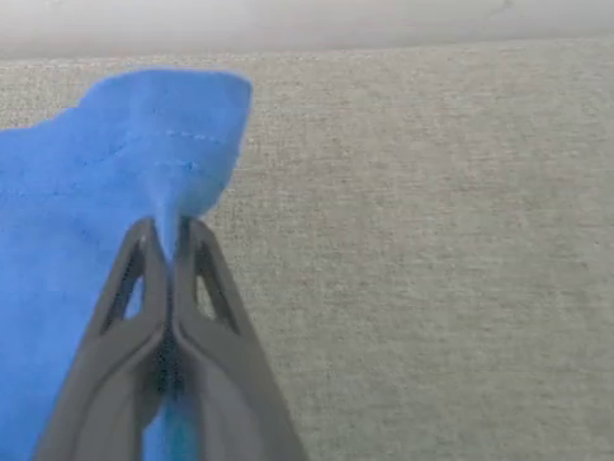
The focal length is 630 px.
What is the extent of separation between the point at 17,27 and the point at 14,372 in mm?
221

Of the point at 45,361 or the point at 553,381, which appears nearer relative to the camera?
the point at 45,361

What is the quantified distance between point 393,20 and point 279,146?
0.493 ft

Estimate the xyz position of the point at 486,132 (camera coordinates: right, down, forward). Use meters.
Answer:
(0.063, -0.036, 0.240)

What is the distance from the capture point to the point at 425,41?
0.36m

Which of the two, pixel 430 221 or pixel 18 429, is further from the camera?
pixel 430 221

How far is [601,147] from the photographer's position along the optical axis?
244 mm

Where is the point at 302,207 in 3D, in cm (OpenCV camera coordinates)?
(-0.2, -0.8, 21.4)

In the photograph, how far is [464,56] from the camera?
0.26 metres

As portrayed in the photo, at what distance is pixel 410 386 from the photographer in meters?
0.19

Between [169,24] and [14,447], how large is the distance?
0.767 feet

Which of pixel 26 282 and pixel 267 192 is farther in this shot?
pixel 267 192

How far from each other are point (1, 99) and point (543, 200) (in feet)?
0.66

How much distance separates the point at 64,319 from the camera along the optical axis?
17.4cm

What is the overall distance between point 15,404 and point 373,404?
3.88 inches

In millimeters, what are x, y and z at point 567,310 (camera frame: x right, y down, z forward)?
(76, 23, 210)

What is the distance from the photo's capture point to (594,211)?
22.9cm

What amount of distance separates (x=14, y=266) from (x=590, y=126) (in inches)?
8.18

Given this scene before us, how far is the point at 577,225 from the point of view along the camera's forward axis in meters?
0.23

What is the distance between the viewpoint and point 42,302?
17.6 cm

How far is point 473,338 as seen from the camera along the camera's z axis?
20.1 cm
